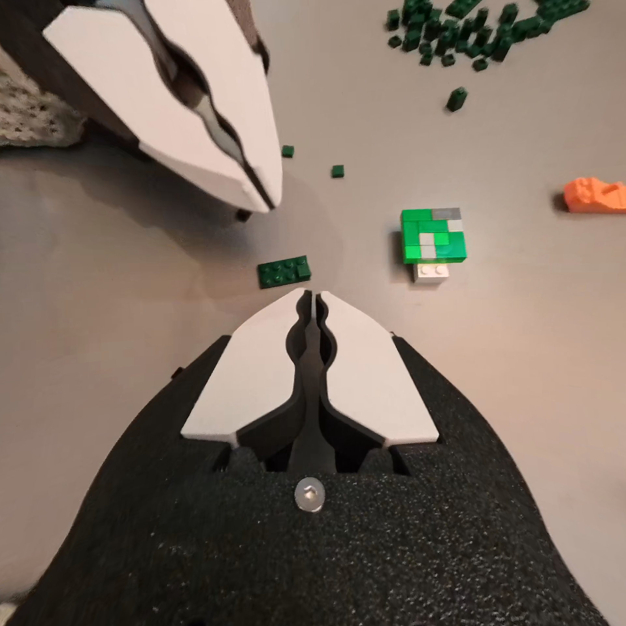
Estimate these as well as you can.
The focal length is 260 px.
Checking the point at [457, 38] against the point at [6, 409], the one with less depth is the point at [6, 409].
The vector from the point at [606, 29] to the point at [159, 242] has a length of 14.1in.
Between the point at [329, 35] and the point at [134, 41], the more distant from the lens is the point at [329, 35].
Relative to the camera, the point at [159, 242] sits at a depth of 7.3in.
The point at [521, 78] sits 7.4in from the camera.
The segment joining the point at [457, 38] and the point at [521, 78] has a length of 2.2in.
The depth of the point at [606, 29] is 7.6in.
